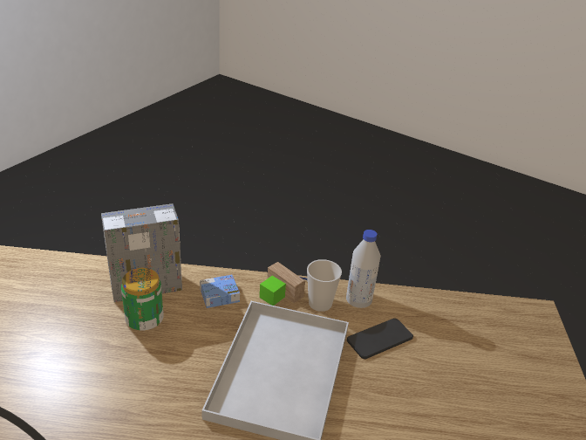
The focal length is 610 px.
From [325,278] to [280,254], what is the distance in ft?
4.865

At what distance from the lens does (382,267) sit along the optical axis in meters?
2.900

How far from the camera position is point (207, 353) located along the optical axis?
4.291 feet

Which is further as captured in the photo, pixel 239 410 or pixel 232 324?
pixel 232 324

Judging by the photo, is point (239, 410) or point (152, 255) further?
point (152, 255)

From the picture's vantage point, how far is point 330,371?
1285 millimetres

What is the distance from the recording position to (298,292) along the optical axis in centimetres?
144.6

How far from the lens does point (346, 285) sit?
152.1 centimetres

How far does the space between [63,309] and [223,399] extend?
1.484 feet

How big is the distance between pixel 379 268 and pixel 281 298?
150.4 centimetres

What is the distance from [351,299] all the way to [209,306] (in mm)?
336

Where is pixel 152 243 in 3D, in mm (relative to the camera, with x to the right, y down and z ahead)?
(-315, 52, 1357)

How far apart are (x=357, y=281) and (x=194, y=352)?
40.3 centimetres

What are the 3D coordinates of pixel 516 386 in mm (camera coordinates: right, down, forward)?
(470, 350, 1291)

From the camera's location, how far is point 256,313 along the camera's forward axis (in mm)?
1412

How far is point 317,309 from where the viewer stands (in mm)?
1434

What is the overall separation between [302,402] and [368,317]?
0.300m

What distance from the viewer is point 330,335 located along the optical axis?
137.1cm

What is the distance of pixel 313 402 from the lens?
1218 millimetres

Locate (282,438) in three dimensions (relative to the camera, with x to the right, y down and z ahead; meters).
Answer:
(-0.019, 0.409, 1.141)
